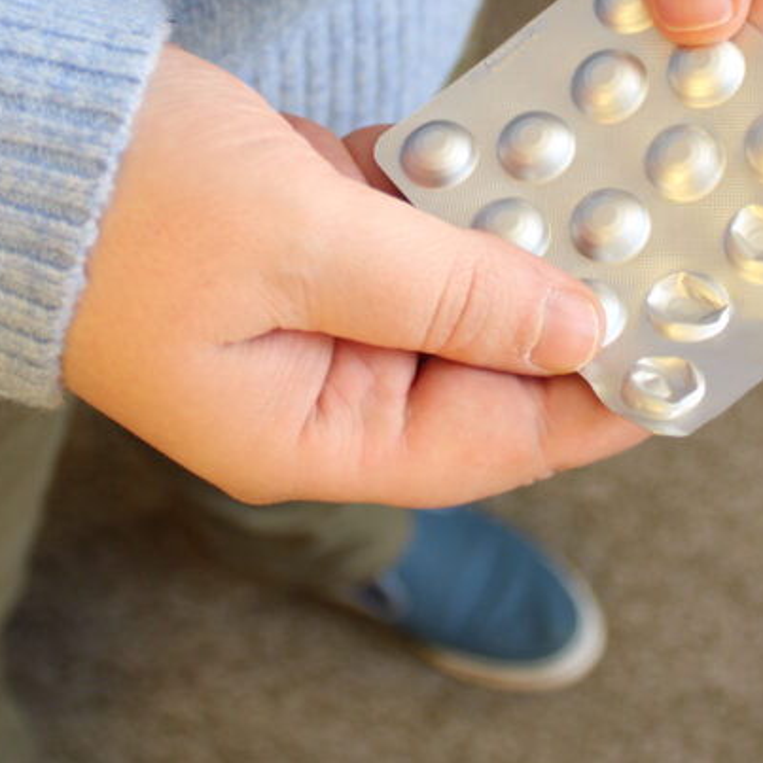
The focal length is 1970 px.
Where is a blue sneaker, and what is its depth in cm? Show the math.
Location: (487, 604)
Endpoints: (387, 570), (604, 650)
Size in pixels = √((604 - 387)² + (650 - 570)²) = 231 px
Physical size ≈ 10.0 cm
Depth = focal length × physical size / size in pixels = 1970 × 10.0 / 231 = 85.3 cm
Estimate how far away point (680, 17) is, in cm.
47.7
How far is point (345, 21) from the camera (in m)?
0.551
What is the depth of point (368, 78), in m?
0.573
